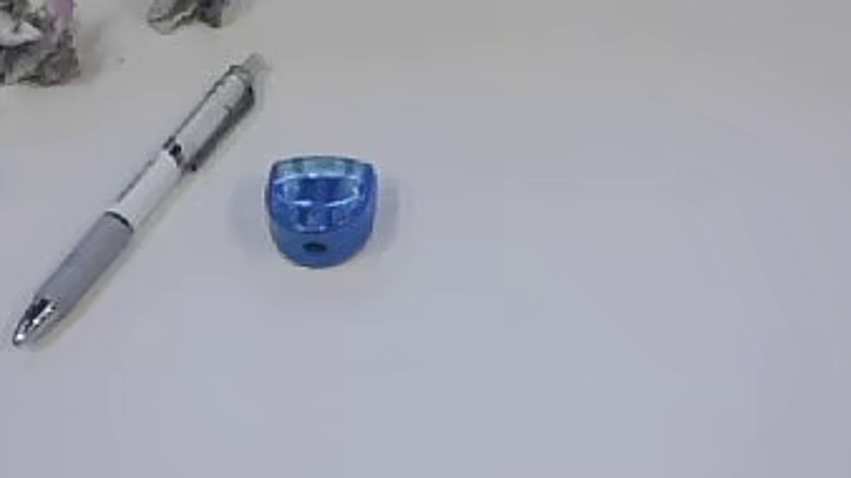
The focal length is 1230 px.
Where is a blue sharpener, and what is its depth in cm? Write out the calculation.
Pixel: (321, 194)
Endpoints: (268, 211), (376, 211)
Size in the image = 376 − 268 = 108 px
Physical size ≈ 3.6 cm
Depth = focal length × physical size ÷ size in the image = 1230 × 3.6 ÷ 108 = 41.0 cm
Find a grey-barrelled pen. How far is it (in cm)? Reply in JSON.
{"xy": [232, 94], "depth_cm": 46.6}
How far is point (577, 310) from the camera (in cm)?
41.3
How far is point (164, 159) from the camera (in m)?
0.442
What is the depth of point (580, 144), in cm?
46.1
